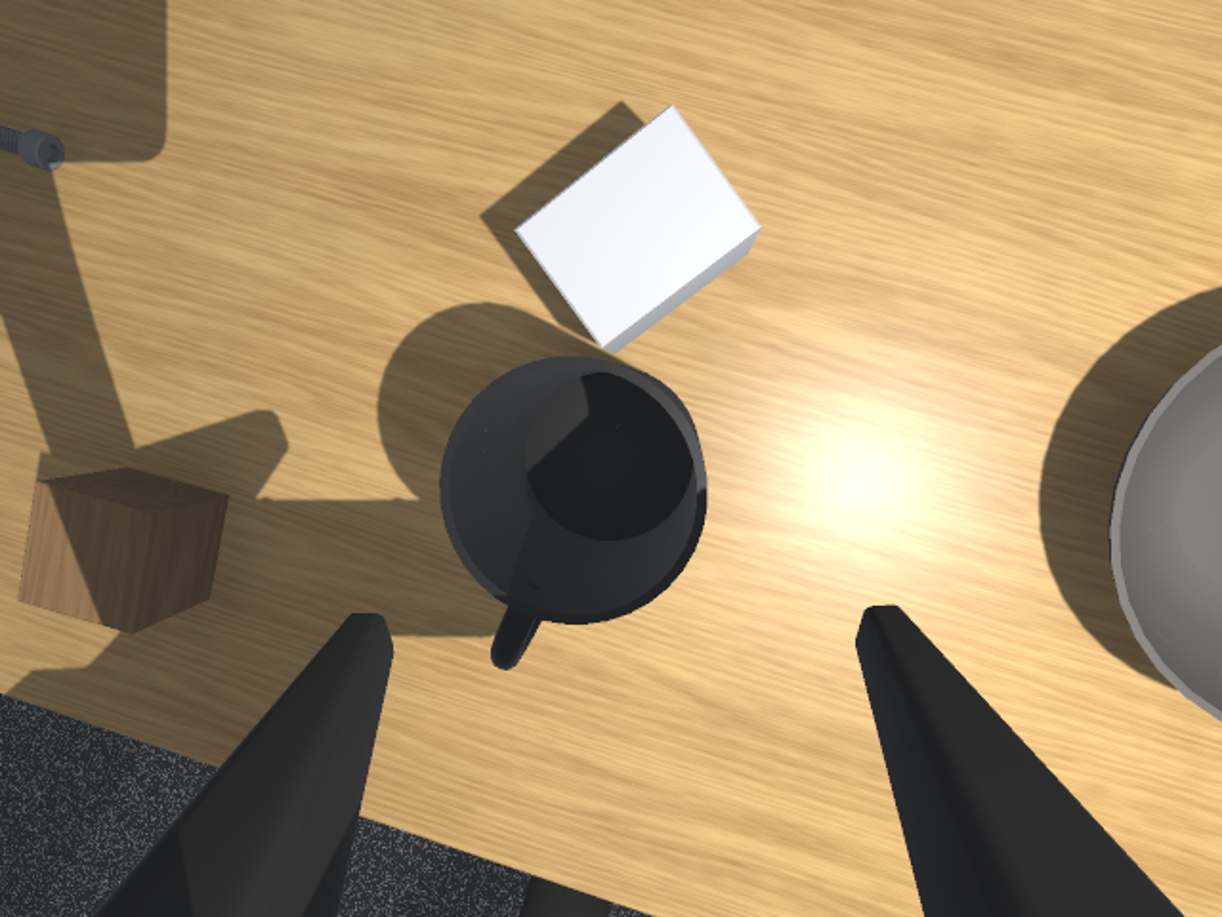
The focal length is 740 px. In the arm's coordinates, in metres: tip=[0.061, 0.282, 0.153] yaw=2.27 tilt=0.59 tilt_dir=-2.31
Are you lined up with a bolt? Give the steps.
Bolt: pixel (33, 148)
Going straight down, the gripper lands at: (656, 495)
Gap right in the picture ≈ -0.263 m
Gap up in the picture ≈ 0.152 m
Picture right, in the arm's axes = (cos(yaw), sin(yaw)) = (cos(2.27), sin(2.27)) = (-0.644, 0.765)
Picture up, in the arm's axes = (-sin(yaw), cos(yaw)) = (-0.765, -0.644)
Move = gap right × picture right + gap up × picture up = -0.263 × (-0.644, 0.765) + 0.152 × (-0.765, -0.644) = (0.053, -0.299) m
Goal = tip + move = (0.061, 0.282) + (0.053, -0.299) = (0.114, -0.017) m
Length of the move = √(0.053² + (-0.299)²) = 0.304 m
Lined up (within 0.02 m)? 0.304 ≥ 0.02, so no
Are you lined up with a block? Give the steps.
Block: pixel (640, 232)
Going straight down, the gripper lands at: (656, 495)
Gap right in the picture ≈ -0.002 m
Gap up in the picture ≈ 0.098 m
Picture right, in the arm's axes = (cos(yaw), sin(yaw)) = (cos(2.27), sin(2.27)) = (-0.644, 0.765)
Picture up, in the arm's axes = (-sin(yaw), cos(yaw)) = (-0.765, -0.644)
Move = gap right × picture right + gap up × picture up = -0.002 × (-0.644, 0.765) + 0.098 × (-0.765, -0.644) = (-0.074, -0.065) m
Goal = tip + move = (0.061, 0.282) + (-0.074, -0.065) = (-0.013, 0.217) m
Length of the move = √((-0.074)² + (-0.065)²) = 0.098 m
Lined up (within 0.02 m)? 0.098 ≥ 0.02, so no
